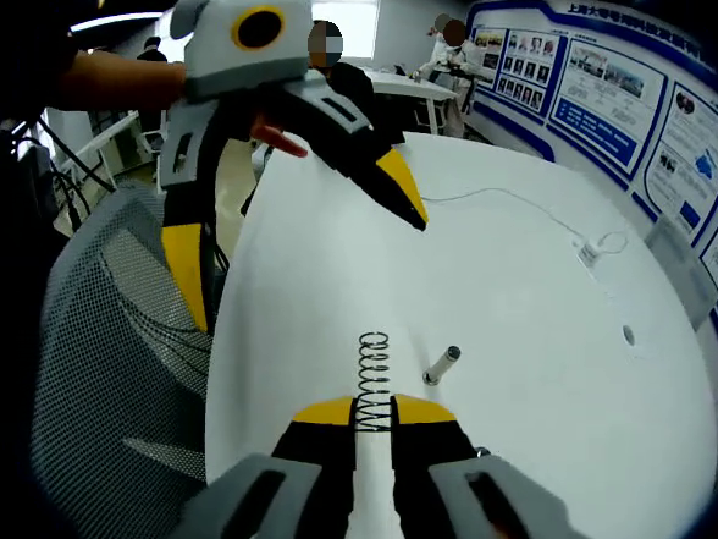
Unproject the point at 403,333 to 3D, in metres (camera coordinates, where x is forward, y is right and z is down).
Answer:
(0.249, 0.044, 0.063)

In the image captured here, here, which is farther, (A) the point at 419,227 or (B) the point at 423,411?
(A) the point at 419,227

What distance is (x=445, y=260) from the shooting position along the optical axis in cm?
32.0

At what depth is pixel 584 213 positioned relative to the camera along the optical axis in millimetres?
488

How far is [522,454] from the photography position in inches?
6.25

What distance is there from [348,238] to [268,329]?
0.158 m

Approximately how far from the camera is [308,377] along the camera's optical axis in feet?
0.701

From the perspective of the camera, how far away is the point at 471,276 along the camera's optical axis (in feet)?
1.001

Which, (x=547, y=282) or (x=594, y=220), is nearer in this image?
(x=547, y=282)

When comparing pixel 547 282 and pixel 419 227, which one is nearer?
pixel 419 227

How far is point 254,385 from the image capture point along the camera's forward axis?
0.202m

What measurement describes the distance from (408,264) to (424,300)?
54 mm

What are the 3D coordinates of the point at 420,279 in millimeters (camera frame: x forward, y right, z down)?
(297, 72, 11)

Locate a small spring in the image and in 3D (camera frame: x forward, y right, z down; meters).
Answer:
(374, 383), at (0.211, 0.012, 0.100)

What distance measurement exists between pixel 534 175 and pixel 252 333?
2.570 feet

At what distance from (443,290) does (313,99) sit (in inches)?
9.44

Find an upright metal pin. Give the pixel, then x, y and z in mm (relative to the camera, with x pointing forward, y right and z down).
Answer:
[443, 366], at (184, 66, 76)

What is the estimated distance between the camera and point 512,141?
2.511 metres

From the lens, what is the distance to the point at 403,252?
0.326m
